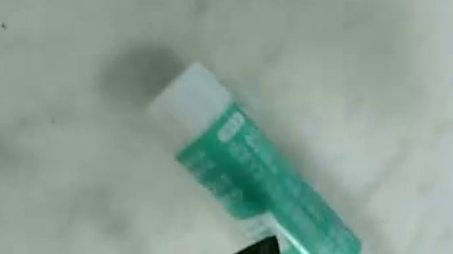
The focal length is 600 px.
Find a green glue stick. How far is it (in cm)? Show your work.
Position in the image: (223, 147)
Opposite edges: (249, 238), (308, 186)
Size in pixels = √((308 − 249)² + (238 − 186)²) = 79 px
Actual size ≈ 2.0 cm
Distance from the camera = focal length × actual size / size in pixels = 600 × 2.0 / 79 = 15.2 cm
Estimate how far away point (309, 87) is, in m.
0.159
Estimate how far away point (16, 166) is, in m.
0.148
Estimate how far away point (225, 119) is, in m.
0.141
